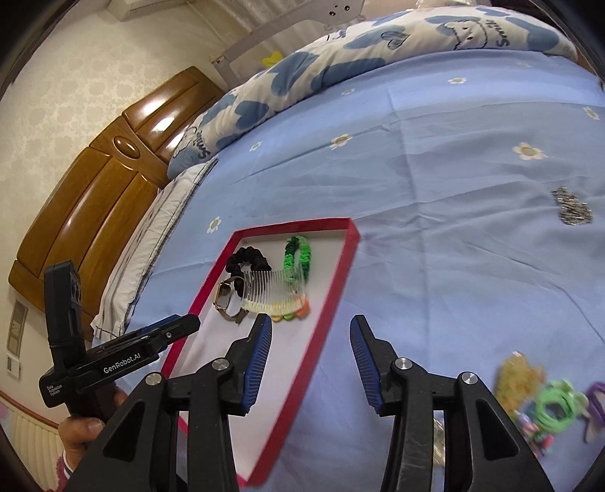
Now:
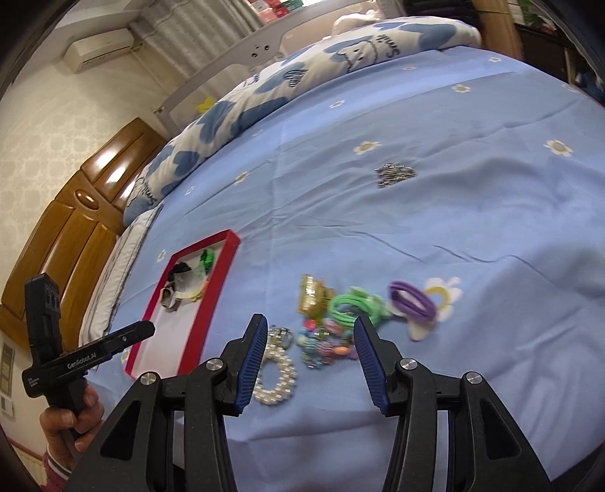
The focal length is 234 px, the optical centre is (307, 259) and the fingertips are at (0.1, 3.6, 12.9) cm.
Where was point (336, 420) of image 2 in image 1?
out of view
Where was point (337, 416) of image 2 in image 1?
out of view
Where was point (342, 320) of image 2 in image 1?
[544, 424]
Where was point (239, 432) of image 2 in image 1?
out of view
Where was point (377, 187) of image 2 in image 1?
[561, 221]
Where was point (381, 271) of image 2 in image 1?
[580, 355]
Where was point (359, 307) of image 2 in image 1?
[562, 406]
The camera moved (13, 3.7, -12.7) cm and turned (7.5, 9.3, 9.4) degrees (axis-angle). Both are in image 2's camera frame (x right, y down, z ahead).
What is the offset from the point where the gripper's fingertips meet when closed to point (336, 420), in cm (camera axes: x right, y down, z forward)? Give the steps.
Same point in image 1: out of view, so can't triangulate
Depth ≈ 15.0 cm
Right of the camera ≈ 2.2 cm
Down from the camera ≈ 12.5 cm
Offset = (right, down, depth) - fingertips = (2.2, 12.5, 15.0) - (0.1, 3.6, 12.9) = (2.1, 8.9, 2.1) cm
If I closed now, would that point be between the fingertips? no
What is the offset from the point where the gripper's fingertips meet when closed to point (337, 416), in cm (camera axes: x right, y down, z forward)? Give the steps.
Same point in image 1: out of view, so can't triangulate
Depth ≈ 15.2 cm
Right of the camera ≈ 2.3 cm
Down from the camera ≈ 12.3 cm
Offset = (right, down, depth) - fingertips = (2.3, 12.3, 15.2) - (0.1, 3.6, 12.9) = (2.2, 8.7, 2.3) cm
If I closed now, would that point be between the fingertips? no
